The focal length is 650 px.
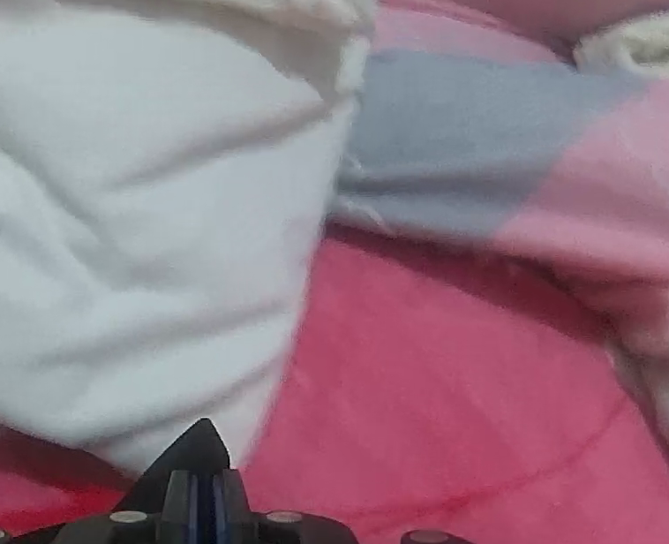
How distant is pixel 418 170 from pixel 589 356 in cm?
11.0

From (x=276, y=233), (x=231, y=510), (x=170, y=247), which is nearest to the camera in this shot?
(x=231, y=510)

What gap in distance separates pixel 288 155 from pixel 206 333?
0.080 metres

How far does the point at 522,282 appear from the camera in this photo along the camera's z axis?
0.982 feet

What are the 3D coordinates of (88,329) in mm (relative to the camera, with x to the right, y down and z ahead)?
(-67, 15, 169)

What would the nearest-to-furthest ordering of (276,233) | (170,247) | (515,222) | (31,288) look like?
(31,288)
(170,247)
(276,233)
(515,222)

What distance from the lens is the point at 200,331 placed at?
0.641 ft

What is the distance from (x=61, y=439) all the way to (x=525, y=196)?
207 millimetres

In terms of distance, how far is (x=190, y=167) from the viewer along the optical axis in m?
0.207

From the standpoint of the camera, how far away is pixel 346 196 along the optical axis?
292 mm

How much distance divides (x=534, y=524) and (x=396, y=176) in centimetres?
15.6

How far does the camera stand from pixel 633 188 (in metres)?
0.263

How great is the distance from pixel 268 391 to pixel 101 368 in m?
0.065

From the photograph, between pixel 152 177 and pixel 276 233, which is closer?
pixel 152 177

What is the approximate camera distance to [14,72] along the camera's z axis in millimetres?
176

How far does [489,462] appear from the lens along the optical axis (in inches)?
8.68

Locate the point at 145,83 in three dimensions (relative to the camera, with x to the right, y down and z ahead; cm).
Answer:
(-5.9, -6.2, 19.9)

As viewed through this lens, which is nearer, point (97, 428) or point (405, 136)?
point (97, 428)

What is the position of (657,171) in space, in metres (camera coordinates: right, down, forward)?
(0.146, -0.046, 0.265)

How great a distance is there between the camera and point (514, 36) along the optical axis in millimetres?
456

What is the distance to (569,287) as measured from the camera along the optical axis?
290 millimetres

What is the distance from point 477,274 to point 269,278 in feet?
0.388
